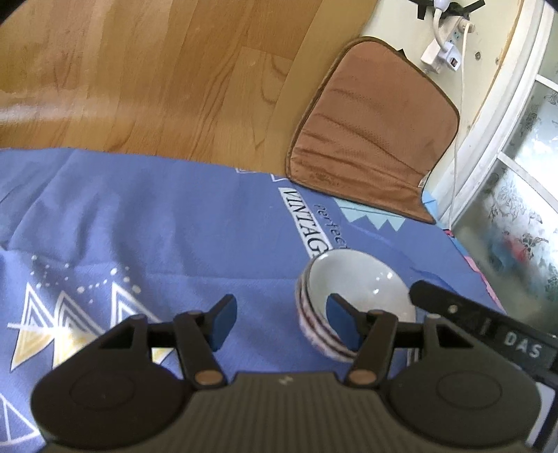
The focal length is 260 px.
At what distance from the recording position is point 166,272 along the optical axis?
19.8 cm

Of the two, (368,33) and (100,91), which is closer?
(100,91)

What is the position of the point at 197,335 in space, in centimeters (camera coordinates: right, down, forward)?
(-3.0, 3.3, 8.1)

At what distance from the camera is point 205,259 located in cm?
22.6

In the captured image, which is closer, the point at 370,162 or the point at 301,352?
the point at 301,352

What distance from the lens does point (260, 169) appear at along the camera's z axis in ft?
1.446

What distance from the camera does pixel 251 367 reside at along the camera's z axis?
16.6 centimetres

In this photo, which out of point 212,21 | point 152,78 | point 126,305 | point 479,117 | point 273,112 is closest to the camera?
point 126,305

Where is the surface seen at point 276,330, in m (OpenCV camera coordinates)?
(-0.007, 0.072, 0.196)

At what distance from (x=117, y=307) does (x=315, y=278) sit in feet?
0.478

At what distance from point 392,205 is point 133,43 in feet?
1.789

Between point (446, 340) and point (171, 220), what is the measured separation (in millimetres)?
251

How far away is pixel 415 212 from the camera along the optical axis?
0.512 meters

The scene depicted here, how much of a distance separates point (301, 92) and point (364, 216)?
239mm

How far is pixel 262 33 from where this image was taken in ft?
1.015

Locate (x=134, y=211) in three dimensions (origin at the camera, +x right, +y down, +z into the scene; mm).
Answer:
(-156, -29, 236)

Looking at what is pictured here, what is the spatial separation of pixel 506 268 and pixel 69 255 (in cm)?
81.1

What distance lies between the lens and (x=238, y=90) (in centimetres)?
37.2

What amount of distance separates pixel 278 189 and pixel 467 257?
0.413m

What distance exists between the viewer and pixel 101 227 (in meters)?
0.202

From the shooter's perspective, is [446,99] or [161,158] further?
[446,99]

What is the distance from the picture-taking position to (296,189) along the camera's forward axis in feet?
1.341

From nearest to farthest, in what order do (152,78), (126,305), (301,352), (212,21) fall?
(126,305) < (301,352) < (212,21) < (152,78)
